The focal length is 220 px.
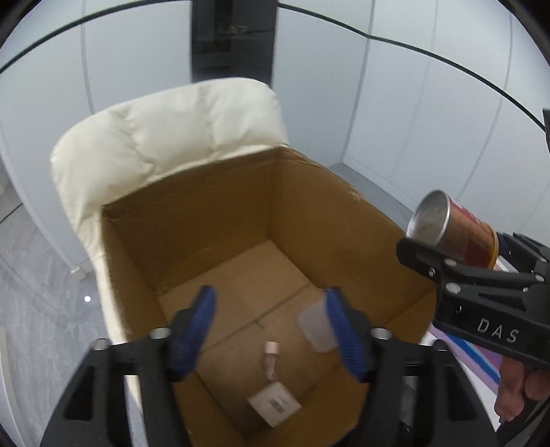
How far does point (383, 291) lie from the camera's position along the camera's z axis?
0.886 feet

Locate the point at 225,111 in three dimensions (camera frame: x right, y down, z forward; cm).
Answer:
(-10.5, -24.6, 42.4)

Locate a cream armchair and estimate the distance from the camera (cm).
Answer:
(165, 136), 36.8 cm

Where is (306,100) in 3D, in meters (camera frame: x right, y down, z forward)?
(0.175, -0.673, 1.049)

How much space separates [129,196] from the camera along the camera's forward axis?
0.213 meters

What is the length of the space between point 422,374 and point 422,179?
1459mm

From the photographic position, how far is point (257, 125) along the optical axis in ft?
1.475

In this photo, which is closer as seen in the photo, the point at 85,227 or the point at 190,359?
the point at 190,359

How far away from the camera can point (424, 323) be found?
6.05 inches

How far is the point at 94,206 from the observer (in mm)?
274

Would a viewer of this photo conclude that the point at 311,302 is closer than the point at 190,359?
No

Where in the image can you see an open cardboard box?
(342, 215)

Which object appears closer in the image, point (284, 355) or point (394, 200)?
point (284, 355)

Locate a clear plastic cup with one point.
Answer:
[316,325]

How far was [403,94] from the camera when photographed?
3.297 ft

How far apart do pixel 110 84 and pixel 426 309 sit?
0.931 metres

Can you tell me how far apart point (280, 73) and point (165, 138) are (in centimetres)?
75.7

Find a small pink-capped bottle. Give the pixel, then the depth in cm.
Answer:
(270, 359), 29.5 cm

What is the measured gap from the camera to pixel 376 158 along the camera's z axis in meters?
1.383

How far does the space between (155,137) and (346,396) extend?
49.6 centimetres

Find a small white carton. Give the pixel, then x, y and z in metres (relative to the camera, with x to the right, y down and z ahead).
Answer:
(274,403), at (0.001, 0.234, 0.214)

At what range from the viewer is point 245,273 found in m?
0.406
